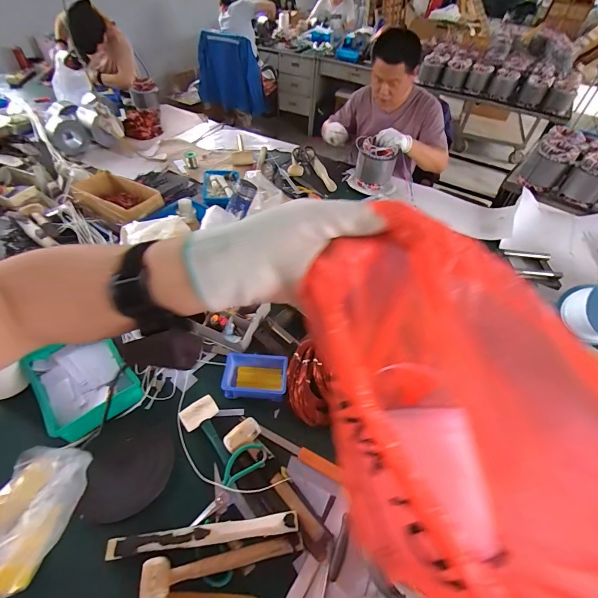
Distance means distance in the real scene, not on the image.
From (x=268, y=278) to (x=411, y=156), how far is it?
4.915 feet

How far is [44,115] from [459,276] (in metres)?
1.959

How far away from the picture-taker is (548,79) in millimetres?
1841

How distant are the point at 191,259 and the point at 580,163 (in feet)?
5.253

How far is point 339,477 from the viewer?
65.6 centimetres

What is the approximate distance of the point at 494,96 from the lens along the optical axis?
75.12 inches

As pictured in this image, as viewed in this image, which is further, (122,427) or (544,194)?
(544,194)

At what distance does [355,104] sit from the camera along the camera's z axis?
1469mm

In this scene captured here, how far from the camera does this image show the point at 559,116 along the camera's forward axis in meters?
1.925

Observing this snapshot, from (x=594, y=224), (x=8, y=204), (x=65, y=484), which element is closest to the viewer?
(x=65, y=484)

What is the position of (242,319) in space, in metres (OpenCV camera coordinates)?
(-0.149, 0.055, 0.844)

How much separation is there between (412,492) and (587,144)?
179.7cm

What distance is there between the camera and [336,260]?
23.2 cm

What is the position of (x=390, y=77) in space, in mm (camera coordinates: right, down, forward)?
(347, -838, 1211)

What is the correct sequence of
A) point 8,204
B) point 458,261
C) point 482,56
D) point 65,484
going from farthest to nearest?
point 482,56 > point 8,204 > point 65,484 > point 458,261

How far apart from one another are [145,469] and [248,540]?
248 mm

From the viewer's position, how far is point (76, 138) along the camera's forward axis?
53.68 inches

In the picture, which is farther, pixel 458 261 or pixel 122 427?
pixel 122 427

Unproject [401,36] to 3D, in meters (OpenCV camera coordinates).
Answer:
(0.383, -0.980, 1.200)

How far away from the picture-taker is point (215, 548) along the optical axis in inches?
22.03

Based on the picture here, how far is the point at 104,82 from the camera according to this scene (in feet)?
5.744

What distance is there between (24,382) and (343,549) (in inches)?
29.37

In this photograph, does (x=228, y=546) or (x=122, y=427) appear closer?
(x=228, y=546)
